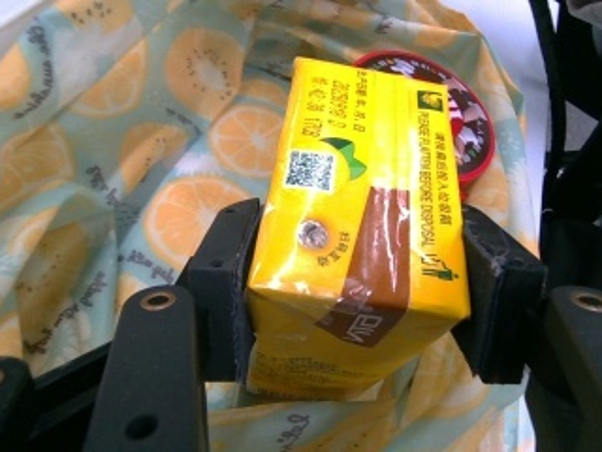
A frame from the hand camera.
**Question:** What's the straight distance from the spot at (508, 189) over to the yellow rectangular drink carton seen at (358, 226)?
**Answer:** Approximately 9.9 cm.

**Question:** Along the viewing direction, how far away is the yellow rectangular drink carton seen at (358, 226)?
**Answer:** Maybe 8.3 cm.

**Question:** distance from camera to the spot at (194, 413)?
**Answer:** It's roughly 5.0 cm from the lens.

